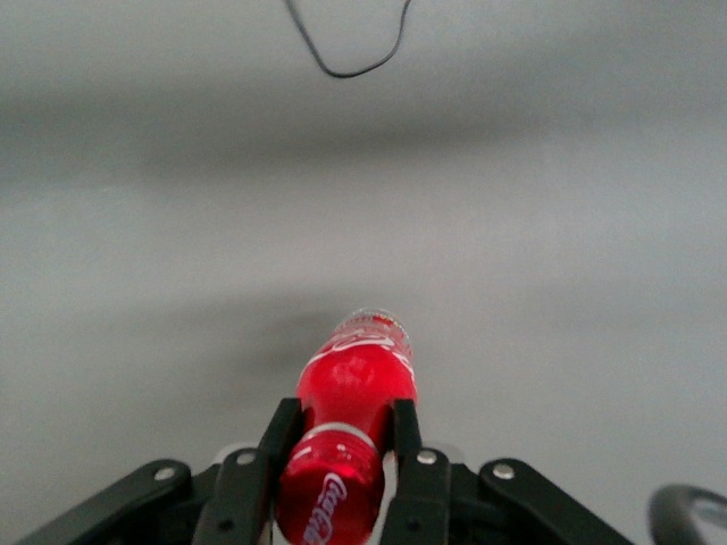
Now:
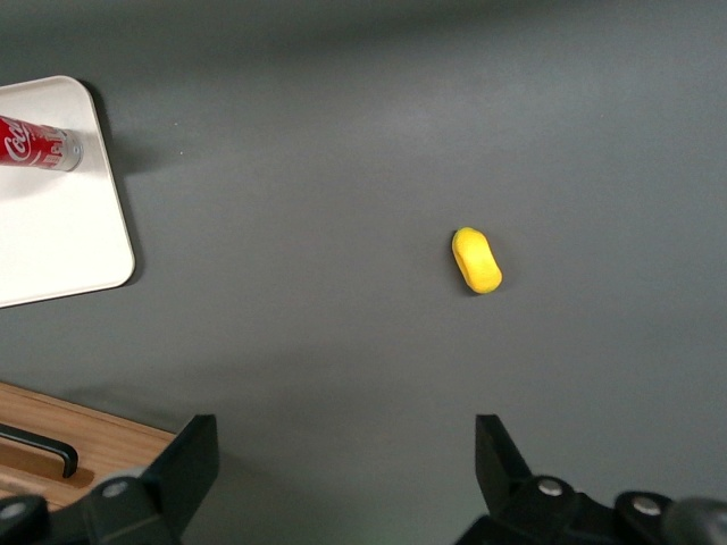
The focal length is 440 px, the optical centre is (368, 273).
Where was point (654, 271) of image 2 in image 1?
[572, 433]
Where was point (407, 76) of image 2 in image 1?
[303, 210]
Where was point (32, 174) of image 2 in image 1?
out of view
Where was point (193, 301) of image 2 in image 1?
[53, 439]
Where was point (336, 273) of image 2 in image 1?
[217, 417]
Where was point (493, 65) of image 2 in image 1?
[402, 203]
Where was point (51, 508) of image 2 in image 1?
on the gripper
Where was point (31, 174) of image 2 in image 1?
out of view
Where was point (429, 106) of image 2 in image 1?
[327, 244]
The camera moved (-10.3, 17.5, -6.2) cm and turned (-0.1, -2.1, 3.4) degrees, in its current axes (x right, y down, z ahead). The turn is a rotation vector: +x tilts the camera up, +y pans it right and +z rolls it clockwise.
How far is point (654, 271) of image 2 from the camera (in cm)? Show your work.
Same point in image 1: (572, 433)
Lens distortion: small
With the camera's turn undone = (572, 433) rotated by (0.1, 2.1, -3.4) degrees = (601, 422)
Parallax in y = 422 - 271 = 151 px
Pixels from centre = 422 - 273 = 149 px
Depth = (focal length * move down - pixels from centre * move ahead) / parallax = (440 * 17.5 - 149 * (-6.2)) / 151 = (7700 - (-923.8)) / 151 = 8623.8 / 151 = 57.1 cm
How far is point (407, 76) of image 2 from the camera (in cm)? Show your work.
Same point in image 1: (303, 210)
Lens distortion: small
With the camera's turn undone = (303, 210) rotated by (0.1, 2.1, -3.4) degrees = (316, 213)
Parallax in y = 213 - 76 = 137 px
Pixels from centre = 213 - 273 = -60 px
Depth = (focal length * move down - pixels from centre * move ahead) / parallax = (440 * 17.5 - (-60) * (-6.2)) / 137 = (7700 - 372) / 137 = 7328 / 137 = 53.5 cm
